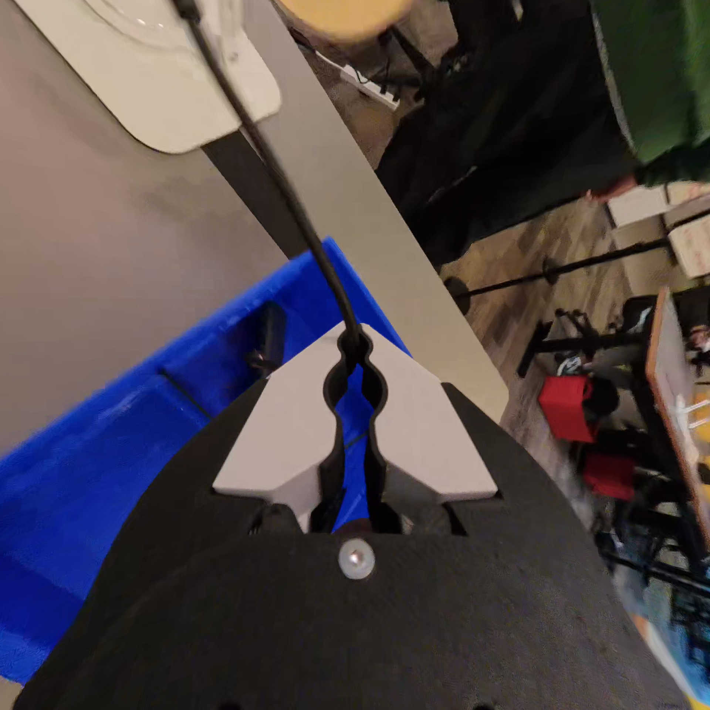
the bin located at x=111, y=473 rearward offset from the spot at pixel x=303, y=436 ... 142 mm
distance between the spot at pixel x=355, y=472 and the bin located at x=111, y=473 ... 201 mm
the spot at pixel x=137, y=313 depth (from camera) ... 236 mm
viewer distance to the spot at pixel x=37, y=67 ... 213 mm
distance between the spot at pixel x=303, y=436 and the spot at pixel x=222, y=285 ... 241 mm
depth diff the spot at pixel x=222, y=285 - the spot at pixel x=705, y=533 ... -1757 mm
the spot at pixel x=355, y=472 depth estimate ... 305 mm
